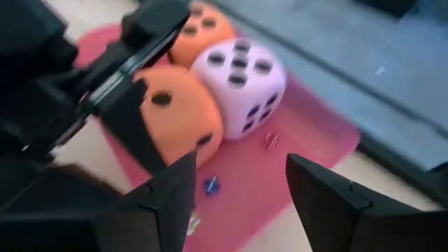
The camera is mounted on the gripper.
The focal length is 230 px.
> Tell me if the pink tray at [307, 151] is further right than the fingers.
Yes.
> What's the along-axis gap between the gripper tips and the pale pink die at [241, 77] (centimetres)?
About 11.7 centimetres.
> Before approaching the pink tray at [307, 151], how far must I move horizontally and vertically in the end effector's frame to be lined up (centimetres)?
8.8 centimetres right; 6.6 centimetres down.
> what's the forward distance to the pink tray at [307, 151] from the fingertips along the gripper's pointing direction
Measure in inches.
About 5.6 inches.
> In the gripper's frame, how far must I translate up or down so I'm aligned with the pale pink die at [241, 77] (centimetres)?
2.4 centimetres up.
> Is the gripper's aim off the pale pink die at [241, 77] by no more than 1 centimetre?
No.
